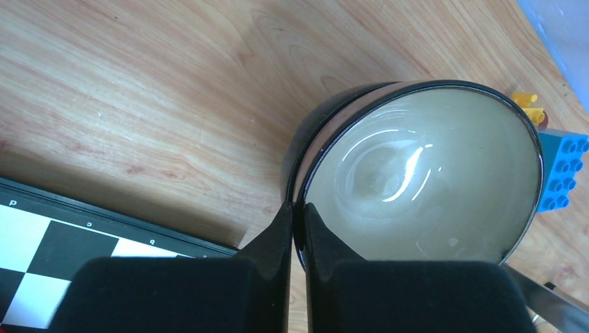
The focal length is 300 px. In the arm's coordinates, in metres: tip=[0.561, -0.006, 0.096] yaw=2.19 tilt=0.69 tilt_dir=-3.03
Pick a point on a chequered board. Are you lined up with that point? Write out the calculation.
Chequered board: pixel (48, 246)
Spot straight below the gripper: (260, 167)
Gap right in the picture ≈ -0.126 m
Gap up in the picture ≈ -0.030 m
Picture right, in the arm's axes = (cos(yaw), sin(yaw)) = (cos(2.19), sin(2.19)) = (-0.580, 0.814)
Picture up, in the arm's axes = (-sin(yaw), cos(yaw)) = (-0.814, -0.580)
Move = gap right * picture right + gap up * picture up = -0.126 * (-0.580, 0.814) + (-0.030) * (-0.814, -0.580) = (0.097, -0.085) m
Goal = tip + move = (0.561, -0.006) + (0.097, -0.085) = (0.658, -0.091) m
Length of the move = sqrt(0.097^2 + (-0.085)^2) = 0.129 m
Lined up (within 0.02 m)? 0.129 >= 0.02, so no
